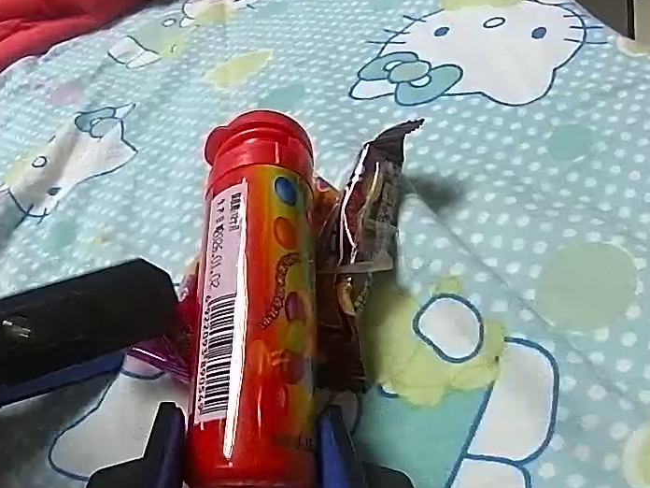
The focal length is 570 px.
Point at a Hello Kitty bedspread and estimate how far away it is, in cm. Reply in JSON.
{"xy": [635, 345], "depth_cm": 11.0}
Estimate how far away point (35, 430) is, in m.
0.17
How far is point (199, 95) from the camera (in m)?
0.26
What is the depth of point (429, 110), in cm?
19.1
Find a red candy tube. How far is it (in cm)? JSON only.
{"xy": [251, 442], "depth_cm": 10.6}
